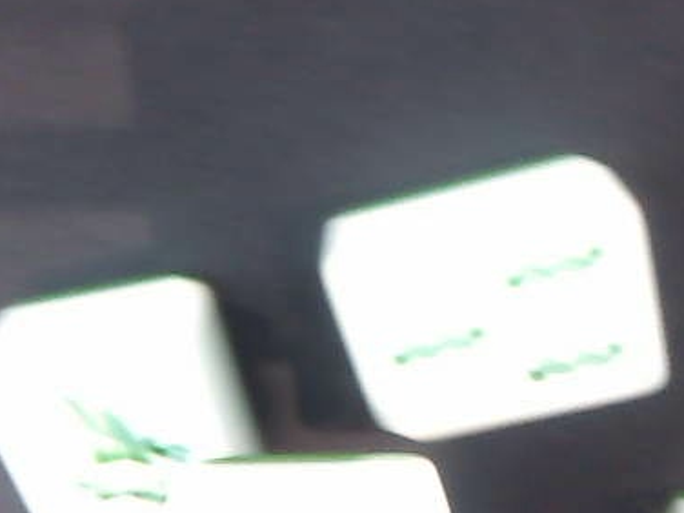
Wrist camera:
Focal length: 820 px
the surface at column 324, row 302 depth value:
14.9 cm
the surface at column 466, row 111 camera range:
13.3 cm
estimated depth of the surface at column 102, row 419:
13.4 cm
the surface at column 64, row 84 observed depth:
13.5 cm
